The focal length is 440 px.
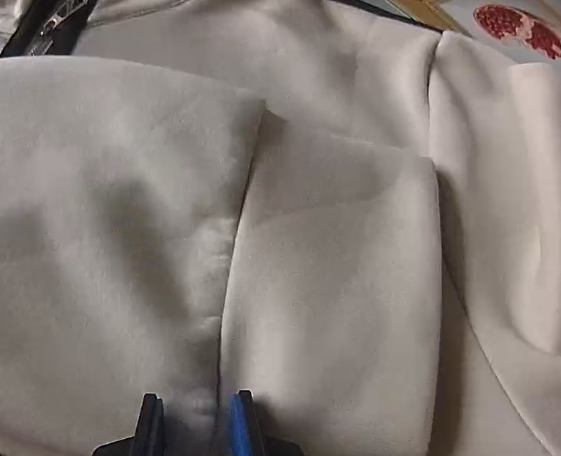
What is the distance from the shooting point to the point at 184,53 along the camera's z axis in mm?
174

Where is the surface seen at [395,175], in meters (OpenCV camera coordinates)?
(0.038, -0.018, 0.142)

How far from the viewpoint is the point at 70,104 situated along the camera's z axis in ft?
0.46

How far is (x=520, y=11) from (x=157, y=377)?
29.1cm

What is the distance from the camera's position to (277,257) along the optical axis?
12.3cm

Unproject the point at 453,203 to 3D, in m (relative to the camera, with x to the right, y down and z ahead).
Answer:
(0.060, -0.010, 0.144)

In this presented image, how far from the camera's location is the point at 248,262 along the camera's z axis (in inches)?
4.80

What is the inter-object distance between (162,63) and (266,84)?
0.144ft

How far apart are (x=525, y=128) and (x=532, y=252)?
0.06 meters

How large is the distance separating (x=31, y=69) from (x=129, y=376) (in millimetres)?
124

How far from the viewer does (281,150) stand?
0.464 feet

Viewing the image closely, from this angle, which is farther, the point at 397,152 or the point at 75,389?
the point at 397,152

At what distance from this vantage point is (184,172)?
13.0 centimetres

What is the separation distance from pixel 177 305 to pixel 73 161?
5.9 centimetres

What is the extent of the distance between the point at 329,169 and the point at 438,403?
0.257ft

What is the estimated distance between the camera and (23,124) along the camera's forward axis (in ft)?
0.45

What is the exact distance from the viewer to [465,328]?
0.12 metres

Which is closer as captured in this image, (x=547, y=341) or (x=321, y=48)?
(x=547, y=341)

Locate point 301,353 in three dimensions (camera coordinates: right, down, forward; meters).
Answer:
(0.006, 0.032, 0.111)

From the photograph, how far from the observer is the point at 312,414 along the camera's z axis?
0.10 meters
